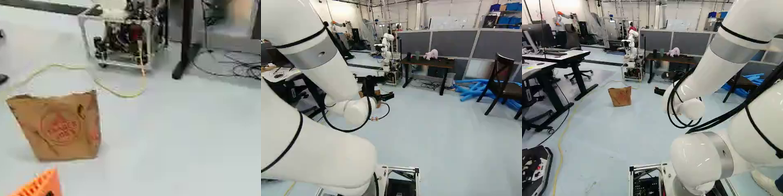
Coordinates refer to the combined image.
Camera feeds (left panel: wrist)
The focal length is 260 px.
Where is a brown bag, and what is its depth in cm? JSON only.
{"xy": [60, 127], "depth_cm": 122.2}
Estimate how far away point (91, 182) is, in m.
1.192
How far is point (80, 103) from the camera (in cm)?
119.7
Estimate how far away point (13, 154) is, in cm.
132.5
